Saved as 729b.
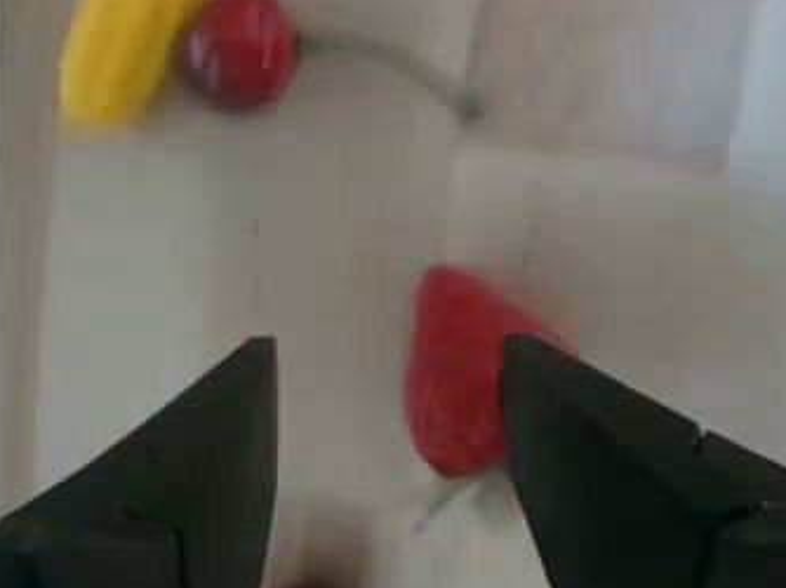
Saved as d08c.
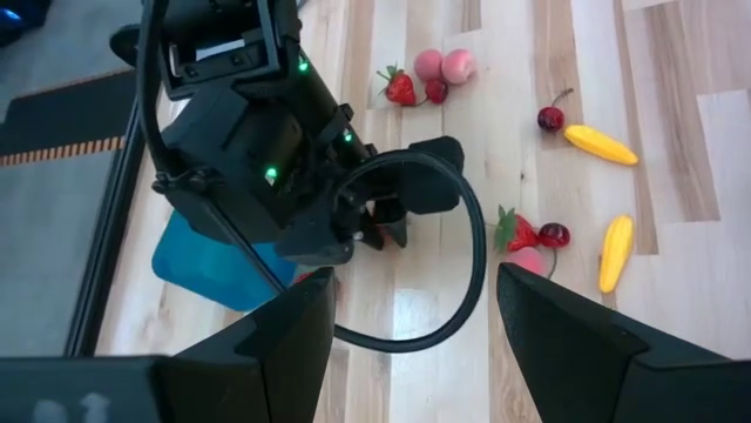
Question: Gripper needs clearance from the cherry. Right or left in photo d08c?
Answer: left

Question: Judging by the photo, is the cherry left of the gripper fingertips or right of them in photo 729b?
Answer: left

